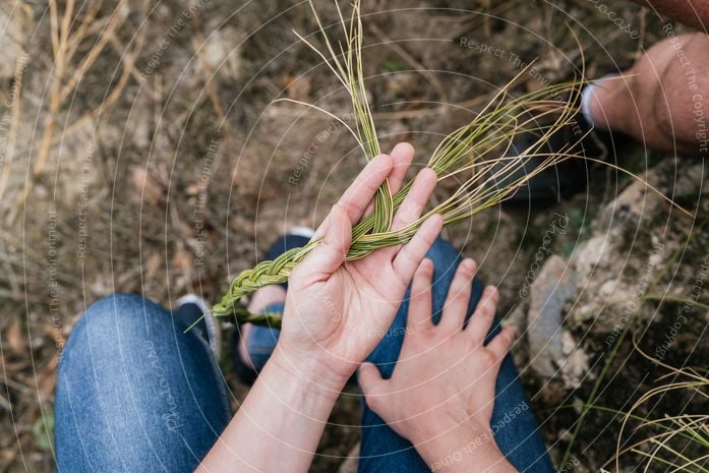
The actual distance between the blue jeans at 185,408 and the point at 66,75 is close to 403mm.
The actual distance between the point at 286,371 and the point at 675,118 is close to 391mm.
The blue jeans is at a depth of 625mm.
